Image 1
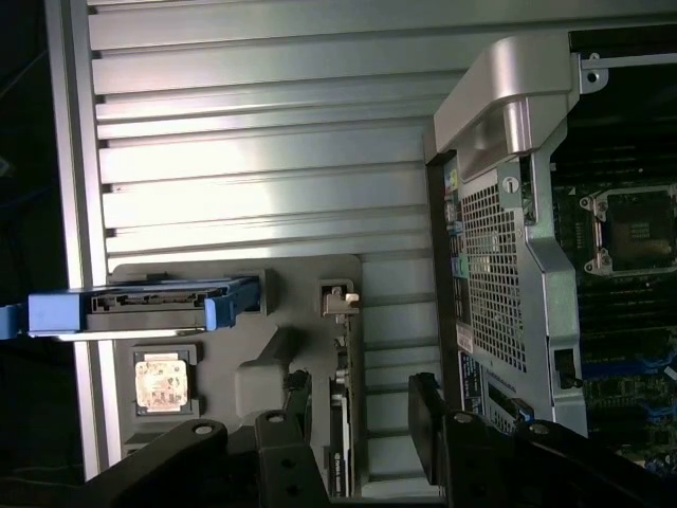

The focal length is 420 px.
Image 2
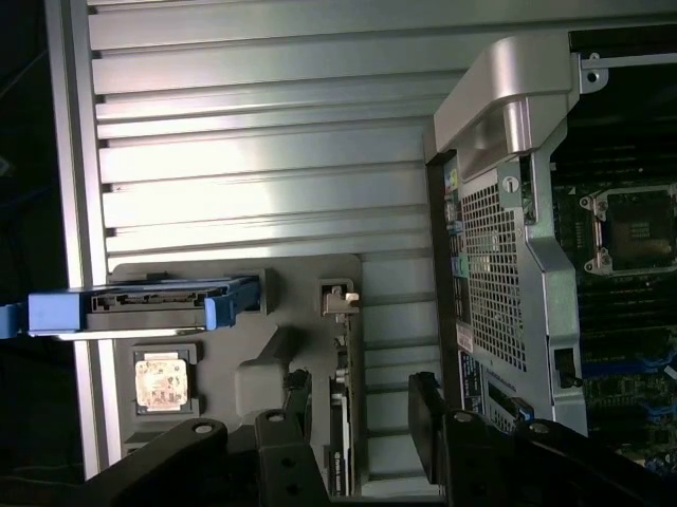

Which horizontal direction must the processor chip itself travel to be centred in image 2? right
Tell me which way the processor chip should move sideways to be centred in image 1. right
